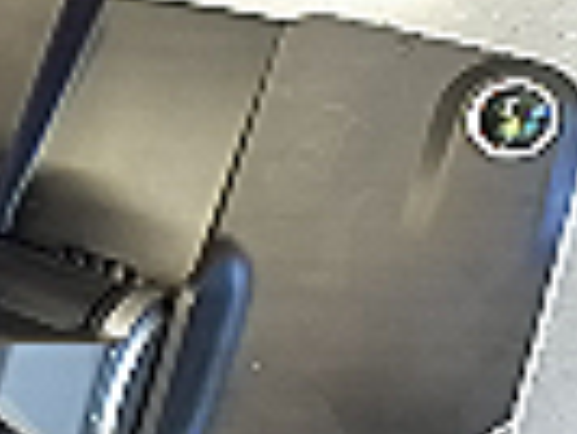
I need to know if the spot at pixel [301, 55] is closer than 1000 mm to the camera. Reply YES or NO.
YES
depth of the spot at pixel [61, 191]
roughly 468 mm
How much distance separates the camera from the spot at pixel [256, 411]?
roughly 384 mm
